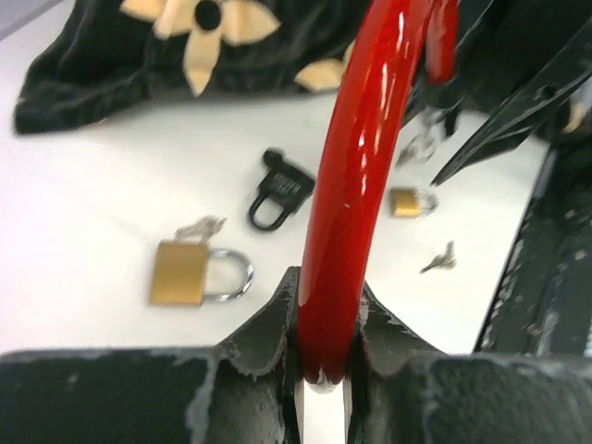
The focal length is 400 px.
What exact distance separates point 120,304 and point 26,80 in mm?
317

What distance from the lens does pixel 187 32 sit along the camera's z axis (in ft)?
1.445

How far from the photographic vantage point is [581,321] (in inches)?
17.36

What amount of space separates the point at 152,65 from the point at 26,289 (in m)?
0.268

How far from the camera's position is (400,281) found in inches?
17.70

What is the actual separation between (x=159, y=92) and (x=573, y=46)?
0.416 metres

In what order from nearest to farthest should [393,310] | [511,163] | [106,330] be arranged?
1. [106,330]
2. [393,310]
3. [511,163]

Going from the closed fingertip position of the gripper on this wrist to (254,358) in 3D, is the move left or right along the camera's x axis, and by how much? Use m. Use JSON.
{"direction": "left", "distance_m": 0.018}

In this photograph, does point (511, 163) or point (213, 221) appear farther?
point (511, 163)

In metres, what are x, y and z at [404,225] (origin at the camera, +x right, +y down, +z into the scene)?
(0.134, 0.004, 0.481)

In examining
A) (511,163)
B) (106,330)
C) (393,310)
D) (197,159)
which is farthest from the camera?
(511,163)

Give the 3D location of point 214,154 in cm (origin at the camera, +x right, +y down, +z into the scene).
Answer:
(-9.9, -8.4, 50.3)

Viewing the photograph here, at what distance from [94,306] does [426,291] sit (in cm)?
35.2

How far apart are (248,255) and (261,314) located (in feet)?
1.160

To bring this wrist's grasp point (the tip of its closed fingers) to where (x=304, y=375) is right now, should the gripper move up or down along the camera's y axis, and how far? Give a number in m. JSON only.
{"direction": "down", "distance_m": 0.017}

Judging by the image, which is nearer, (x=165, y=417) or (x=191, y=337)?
(x=165, y=417)

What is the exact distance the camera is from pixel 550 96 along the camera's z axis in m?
0.214

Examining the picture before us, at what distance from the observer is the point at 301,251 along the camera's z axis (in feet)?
1.497

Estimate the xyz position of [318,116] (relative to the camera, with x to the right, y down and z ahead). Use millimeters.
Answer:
(32, -143, 542)

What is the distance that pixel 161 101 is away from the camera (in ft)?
1.741

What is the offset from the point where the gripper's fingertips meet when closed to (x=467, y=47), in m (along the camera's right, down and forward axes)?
(0.097, -0.129, 0.093)

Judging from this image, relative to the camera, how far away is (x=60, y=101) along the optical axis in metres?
0.505

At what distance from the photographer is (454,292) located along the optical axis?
17.66 inches

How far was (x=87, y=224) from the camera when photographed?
1.484 ft

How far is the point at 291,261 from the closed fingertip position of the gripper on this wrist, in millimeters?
303

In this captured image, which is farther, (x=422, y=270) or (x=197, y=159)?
(x=197, y=159)
